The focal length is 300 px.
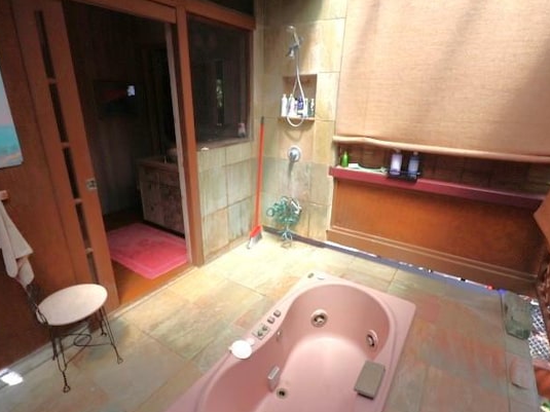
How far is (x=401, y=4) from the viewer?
7.40 feet

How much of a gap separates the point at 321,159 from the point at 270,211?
83cm

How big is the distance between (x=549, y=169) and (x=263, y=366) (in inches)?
93.5

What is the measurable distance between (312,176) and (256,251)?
955 millimetres

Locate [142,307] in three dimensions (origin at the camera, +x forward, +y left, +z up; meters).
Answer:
(2.27, 1.01, -0.77)

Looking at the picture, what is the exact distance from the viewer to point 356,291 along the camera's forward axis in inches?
90.1

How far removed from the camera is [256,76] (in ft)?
9.64

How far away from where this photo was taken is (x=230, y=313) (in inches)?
86.9

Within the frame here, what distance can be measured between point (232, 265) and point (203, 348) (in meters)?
1.04

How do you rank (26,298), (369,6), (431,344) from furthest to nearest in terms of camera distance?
(369,6) > (431,344) > (26,298)

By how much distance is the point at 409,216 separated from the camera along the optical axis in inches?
108

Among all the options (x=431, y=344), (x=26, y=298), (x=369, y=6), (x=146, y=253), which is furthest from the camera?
(x=146, y=253)

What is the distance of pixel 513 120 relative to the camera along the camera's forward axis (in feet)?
6.82

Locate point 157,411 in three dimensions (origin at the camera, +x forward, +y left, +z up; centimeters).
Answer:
(149, 59, -103)

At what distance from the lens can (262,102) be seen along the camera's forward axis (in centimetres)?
307

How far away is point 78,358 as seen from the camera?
5.88ft

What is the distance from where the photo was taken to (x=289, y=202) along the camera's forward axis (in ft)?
10.5

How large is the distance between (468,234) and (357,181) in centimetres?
100

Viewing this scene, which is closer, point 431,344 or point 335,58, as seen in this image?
point 431,344

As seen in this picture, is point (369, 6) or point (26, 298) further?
point (369, 6)

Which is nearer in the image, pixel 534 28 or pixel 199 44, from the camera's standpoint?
pixel 534 28

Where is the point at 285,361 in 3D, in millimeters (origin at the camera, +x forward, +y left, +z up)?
(2131, -70, -1098)

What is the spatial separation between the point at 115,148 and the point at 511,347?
438 centimetres
